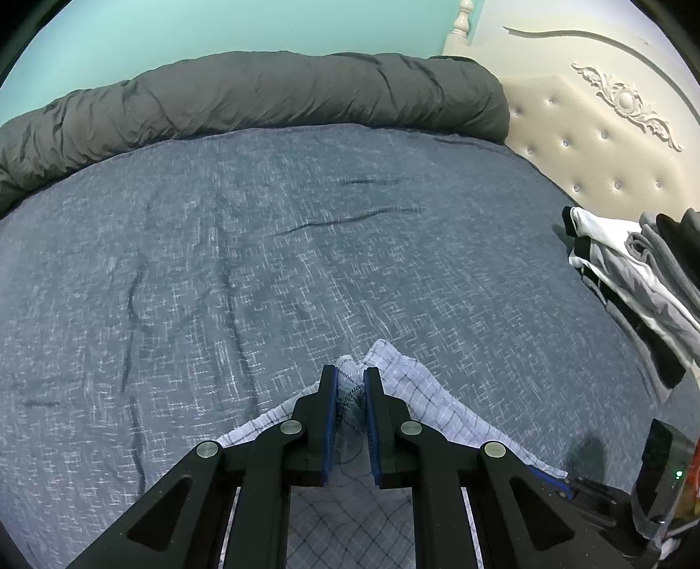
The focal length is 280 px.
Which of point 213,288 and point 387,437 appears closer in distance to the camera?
point 387,437

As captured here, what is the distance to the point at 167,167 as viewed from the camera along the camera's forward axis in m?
0.363

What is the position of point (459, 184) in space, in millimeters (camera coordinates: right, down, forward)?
(215, -199, 484)

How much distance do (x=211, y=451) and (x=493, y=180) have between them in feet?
2.174

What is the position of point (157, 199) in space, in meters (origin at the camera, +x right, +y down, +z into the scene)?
(-0.277, -0.128, 0.311)

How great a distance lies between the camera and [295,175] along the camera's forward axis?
0.392 meters

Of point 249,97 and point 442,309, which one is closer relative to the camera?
point 442,309

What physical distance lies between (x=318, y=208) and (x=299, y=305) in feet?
0.506

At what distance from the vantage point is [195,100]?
1.284 ft

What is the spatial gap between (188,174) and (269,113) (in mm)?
232

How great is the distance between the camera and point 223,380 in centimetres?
18.5

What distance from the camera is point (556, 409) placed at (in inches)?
8.36

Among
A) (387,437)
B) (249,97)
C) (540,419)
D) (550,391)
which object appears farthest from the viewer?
(249,97)

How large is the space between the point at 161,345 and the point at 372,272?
0.718 feet

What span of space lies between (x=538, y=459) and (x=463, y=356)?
138 millimetres

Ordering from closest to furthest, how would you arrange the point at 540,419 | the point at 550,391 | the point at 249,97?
the point at 540,419, the point at 550,391, the point at 249,97

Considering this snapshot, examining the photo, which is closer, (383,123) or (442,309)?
(442,309)

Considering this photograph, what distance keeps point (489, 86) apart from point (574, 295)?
2.118 feet

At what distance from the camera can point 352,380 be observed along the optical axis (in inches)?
5.84

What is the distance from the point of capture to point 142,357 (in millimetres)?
177

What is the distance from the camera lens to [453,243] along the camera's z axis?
35.4 cm

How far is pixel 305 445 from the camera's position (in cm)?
7.2

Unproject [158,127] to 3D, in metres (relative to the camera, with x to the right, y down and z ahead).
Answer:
(-0.375, -0.319, 0.377)
